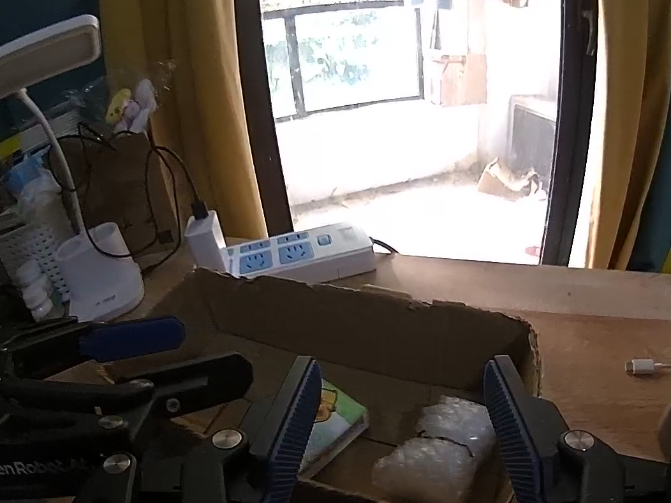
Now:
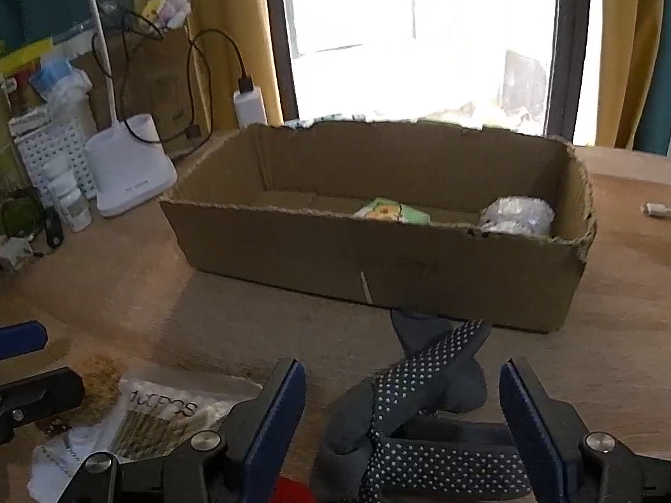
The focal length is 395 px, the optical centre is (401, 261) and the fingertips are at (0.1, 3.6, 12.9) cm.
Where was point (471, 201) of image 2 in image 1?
[421, 373]
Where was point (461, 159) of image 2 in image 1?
[409, 335]
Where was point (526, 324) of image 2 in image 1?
out of view
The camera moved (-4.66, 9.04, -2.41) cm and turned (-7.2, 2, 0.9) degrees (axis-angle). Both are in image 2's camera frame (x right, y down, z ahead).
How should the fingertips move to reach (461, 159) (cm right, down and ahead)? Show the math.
In image 1: (409, 335)
Lens distortion: small
Without the rotation = (409, 335) rotated by (7.2, -2, -0.9) degrees = (396, 285)
Parallax in y = 285 - 159 = 126 px
Pixels from centre = 285 - 261 = 24 px
Depth = (focal length * move down - pixels from centre * move ahead) / parallax = (395 * 9.04 - 24 * (-2.41)) / 126 = (3570.8 - (-57.84)) / 126 = 3628.64 / 126 = 28.8 cm
Right of the camera ≈ 4.5 cm
Down from the camera ≈ -7.7 cm
From the fingertips = (right, down, depth) - fingertips = (4.5, -7.7, 28.8) - (0.1, 3.6, 12.9) = (4.4, -11.3, 15.9) cm
Between the fingers? no
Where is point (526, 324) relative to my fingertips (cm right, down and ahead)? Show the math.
In image 1: out of view, so can't triangulate
Estimated depth ≈ 20.6 cm
Right of the camera ≈ 6.8 cm
Down from the camera ≈ 3.5 cm
From the fingertips = (right, down, depth) - fingertips = (6.8, 3.5, 20.6) - (0.1, 3.6, 12.9) = (6.7, -0.1, 7.7) cm
Between the fingers? no
